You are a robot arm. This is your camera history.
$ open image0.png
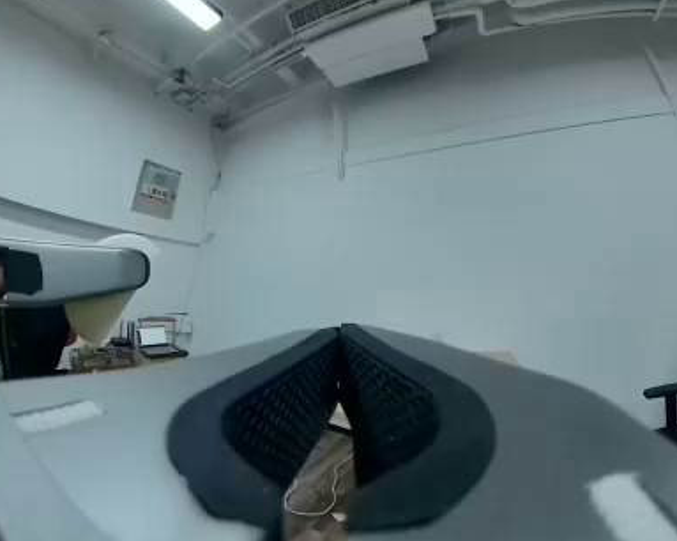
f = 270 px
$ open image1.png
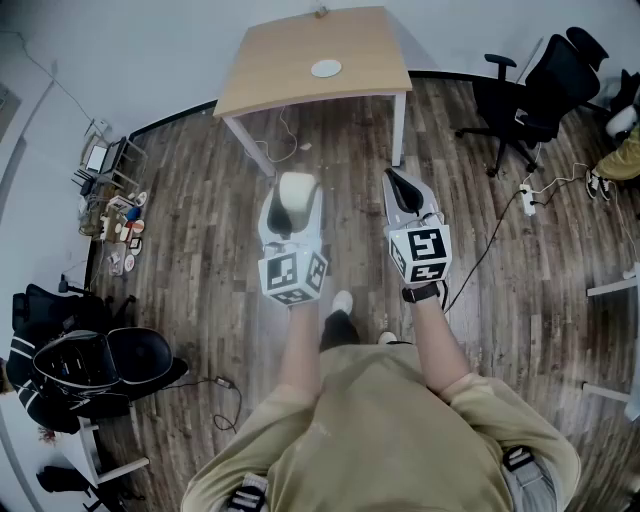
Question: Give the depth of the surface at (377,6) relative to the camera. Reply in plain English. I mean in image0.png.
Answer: About 101 cm from the camera.

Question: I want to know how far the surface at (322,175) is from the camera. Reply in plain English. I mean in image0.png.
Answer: The camera is 190 cm from the surface at (322,175).

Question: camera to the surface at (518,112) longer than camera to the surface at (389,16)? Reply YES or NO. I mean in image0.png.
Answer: YES

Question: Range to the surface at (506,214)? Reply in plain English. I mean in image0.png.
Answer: I'd estimate 131 cm.

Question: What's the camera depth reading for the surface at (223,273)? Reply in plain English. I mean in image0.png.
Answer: I'd estimate 237 cm.

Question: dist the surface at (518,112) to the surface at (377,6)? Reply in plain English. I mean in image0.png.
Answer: Looks like 107 cm.

